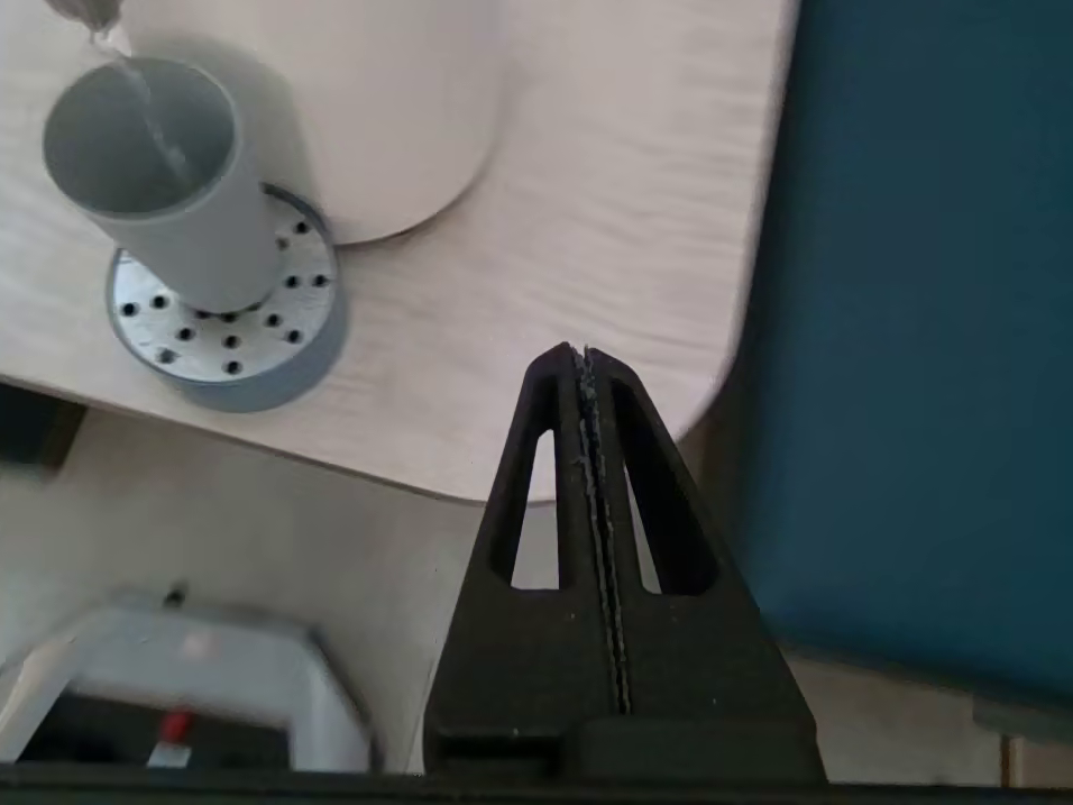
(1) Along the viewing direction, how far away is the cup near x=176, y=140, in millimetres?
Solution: Roughly 308 mm
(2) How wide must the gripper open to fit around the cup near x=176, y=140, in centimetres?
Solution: Roughly 6.9 cm
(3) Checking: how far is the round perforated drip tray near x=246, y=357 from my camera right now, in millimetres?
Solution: Roughly 369 mm
